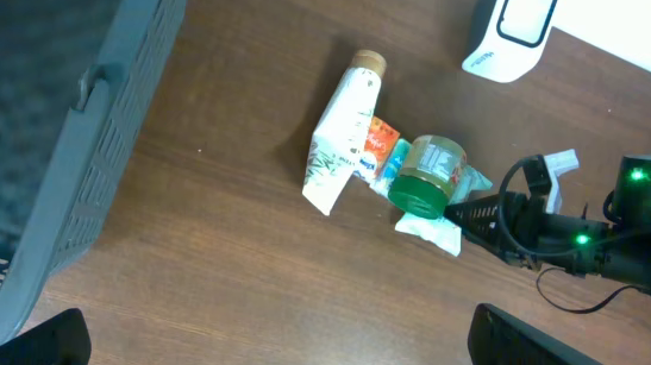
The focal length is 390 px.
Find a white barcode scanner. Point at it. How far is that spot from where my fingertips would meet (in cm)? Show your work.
Where the fingertips would meet: at (278, 328), depth ≈ 9.5 cm
White barcode scanner: at (512, 19), depth ≈ 50.9 cm
Forward = object depth − fingertip depth = 50.9 − 9.5 = 41.4 cm
Right of the fingertips ≈ 30.7 cm
Down from the fingertips ≈ -26.3 cm
Straight-line distance = √(forward² + right² + down²) = √(41.4² + 30.7² + (-26.3)²) = 57.9 cm
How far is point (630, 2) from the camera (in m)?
0.54
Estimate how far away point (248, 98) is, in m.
0.49
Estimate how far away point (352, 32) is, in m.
0.54
